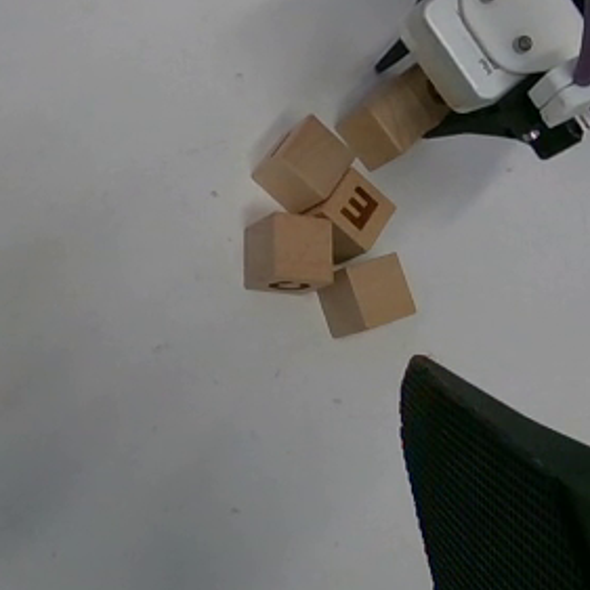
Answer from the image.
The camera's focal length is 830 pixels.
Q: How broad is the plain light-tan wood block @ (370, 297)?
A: 39 mm
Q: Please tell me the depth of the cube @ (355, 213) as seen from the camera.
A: 376 mm
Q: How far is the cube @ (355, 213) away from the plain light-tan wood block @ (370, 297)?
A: 39 mm
